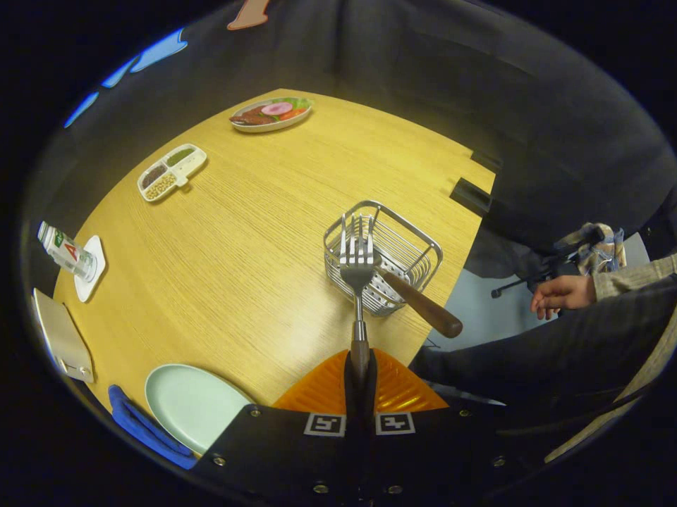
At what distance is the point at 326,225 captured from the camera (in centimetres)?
32.0

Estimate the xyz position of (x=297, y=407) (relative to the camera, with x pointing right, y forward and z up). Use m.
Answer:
(-0.019, 0.074, -0.072)

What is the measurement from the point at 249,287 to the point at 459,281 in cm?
123.0

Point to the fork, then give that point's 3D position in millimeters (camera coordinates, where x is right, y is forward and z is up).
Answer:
(357, 271), at (13, 161, -14)

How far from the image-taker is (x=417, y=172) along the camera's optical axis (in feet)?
1.271

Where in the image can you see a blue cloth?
(139, 427)

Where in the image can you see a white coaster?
(96,250)

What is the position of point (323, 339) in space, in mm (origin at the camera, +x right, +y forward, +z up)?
(-19, 239, -109)

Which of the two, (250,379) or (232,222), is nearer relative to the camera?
(250,379)

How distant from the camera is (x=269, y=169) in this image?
381 millimetres

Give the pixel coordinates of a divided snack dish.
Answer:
[171, 172]

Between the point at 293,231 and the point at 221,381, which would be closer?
the point at 221,381

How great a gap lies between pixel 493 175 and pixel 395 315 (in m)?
0.428

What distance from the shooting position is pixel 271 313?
0.831 ft

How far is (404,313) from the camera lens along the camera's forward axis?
24.9 centimetres

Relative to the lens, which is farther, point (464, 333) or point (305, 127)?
point (464, 333)

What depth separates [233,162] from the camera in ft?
1.300

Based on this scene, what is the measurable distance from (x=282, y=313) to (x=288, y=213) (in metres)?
0.165

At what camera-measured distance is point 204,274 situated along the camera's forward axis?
0.276m

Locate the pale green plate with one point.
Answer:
[185, 401]

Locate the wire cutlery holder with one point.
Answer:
(400, 243)

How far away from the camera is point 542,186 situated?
68.2 centimetres

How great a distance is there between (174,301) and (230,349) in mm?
117
